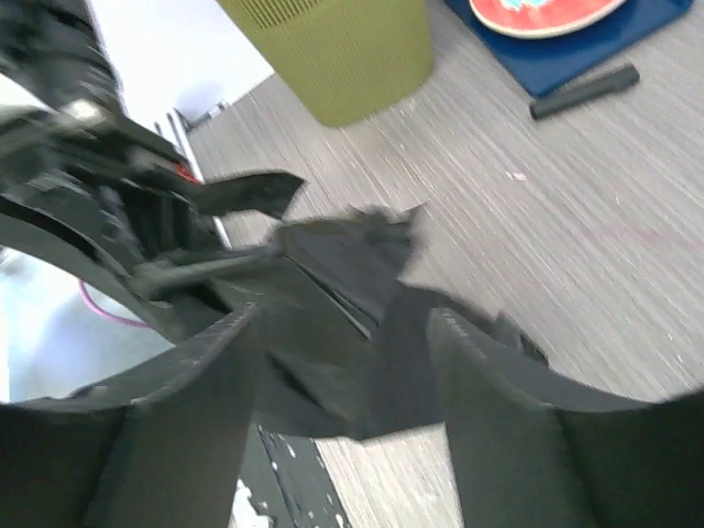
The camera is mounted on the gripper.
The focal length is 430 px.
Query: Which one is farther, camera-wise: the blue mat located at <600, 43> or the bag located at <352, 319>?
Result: The farther one is the blue mat.
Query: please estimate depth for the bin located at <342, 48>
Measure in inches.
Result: The depth is 20.2 in.
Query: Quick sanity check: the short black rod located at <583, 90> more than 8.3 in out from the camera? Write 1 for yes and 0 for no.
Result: 1
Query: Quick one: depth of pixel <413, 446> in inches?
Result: 18.3 in.
